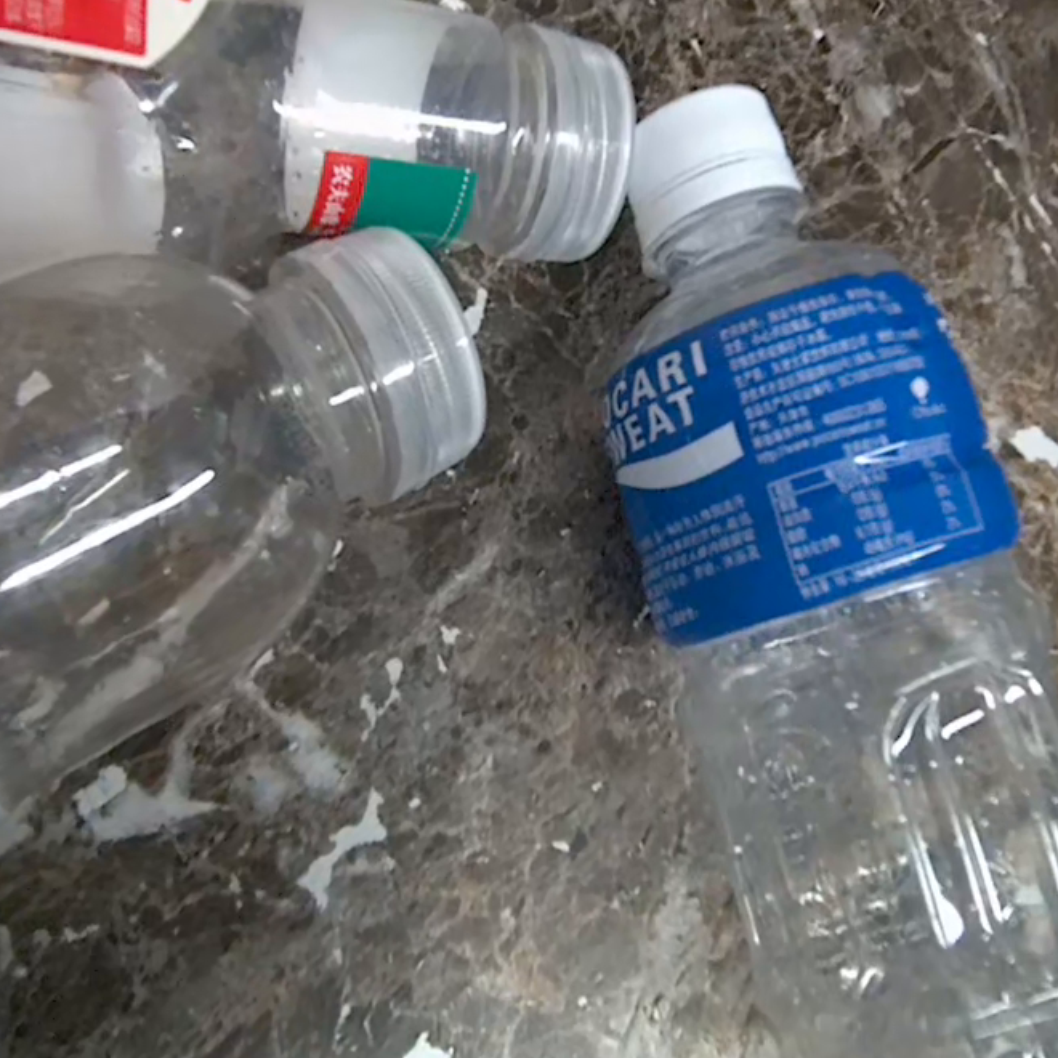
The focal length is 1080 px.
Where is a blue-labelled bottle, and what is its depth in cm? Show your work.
Location: (821, 510)
Endpoints: (680, 662), (1014, 559)
Apparent size = √((1014 - 680)² + (662 - 559)²) = 350 px
Physical size ≈ 5.6 cm
Depth = focal length × physical size / apparent size = 1080 × 5.6 / 350 = 17.3 cm
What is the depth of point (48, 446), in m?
0.137
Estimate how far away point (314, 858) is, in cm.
18.8
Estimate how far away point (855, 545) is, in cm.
16.3
